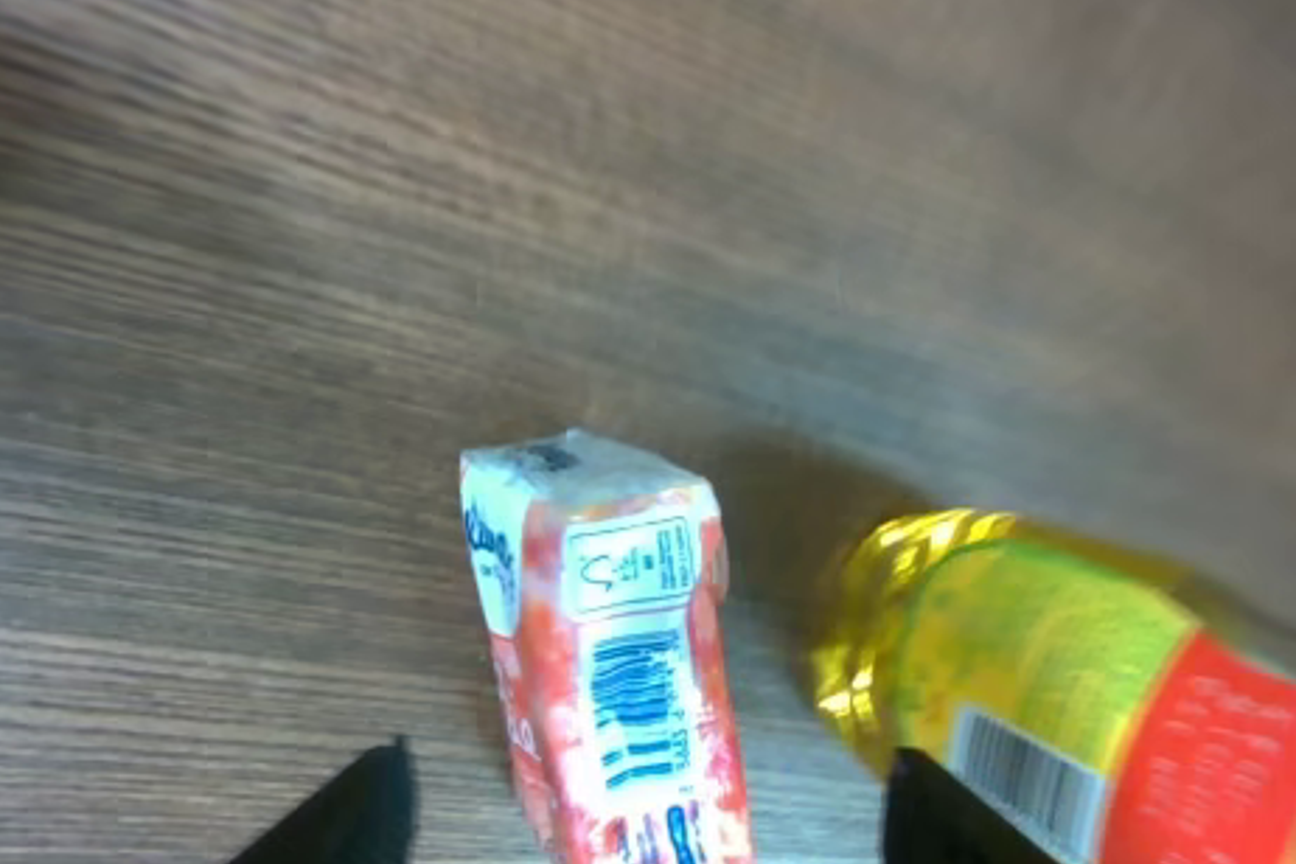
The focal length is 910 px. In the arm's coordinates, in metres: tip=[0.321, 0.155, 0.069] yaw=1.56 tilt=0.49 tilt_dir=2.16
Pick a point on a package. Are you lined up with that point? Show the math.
Package: at (590, 517)
Going straight down, the gripper lands at: (557, 683)
Gap right in the picture ≈ 0.004 m
Gap up in the picture ≈ 0.023 m
Picture right, in the arm's axes = (cos(yaw), sin(yaw)) = (cos(1.56), sin(1.56)) = (0.011, 1.000)
Picture up, in the arm's axes = (-sin(yaw), cos(yaw)) = (-1.000, 0.011)
Move = gap right × picture right + gap up × picture up = 0.004 × (0.011, 1.000) + 0.023 × (-1.000, 0.011) = (-0.023, 0.004) m
New position = tip + move = (0.321, 0.155) + (-0.023, 0.004) = (0.298, 0.159) m
Distance to move = √((-0.023)² + 0.004²) = 0.023 m
Lined up (within 0.02 m)? 0.023 ≥ 0.02, so no
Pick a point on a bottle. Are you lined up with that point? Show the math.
Bottle: at (1288, 823)
Going straight down, the gripper lands at: (557, 683)
Gap right in the picture ≈ 0.079 m
Gap up in the picture ≈ -0.012 m
Picture right, in the arm's axes = (cos(yaw), sin(yaw)) = (cos(1.56), sin(1.56)) = (0.011, 1.000)
Picture up, in the arm's axes = (-sin(yaw), cos(yaw)) = (-1.000, 0.011)
Move = gap right × picture right + gap up × picture up = 0.079 × (0.011, 1.000) + (-0.012) × (-1.000, 0.011) = (0.013, 0.079) m
New position = tip + move = (0.321, 0.155) + (0.013, 0.079) = (0.334, 0.234) m
Distance to move = √(0.013² + 0.079²) = 0.080 m
Lined up (within 0.02 m)? 0.080 ≥ 0.02, so no
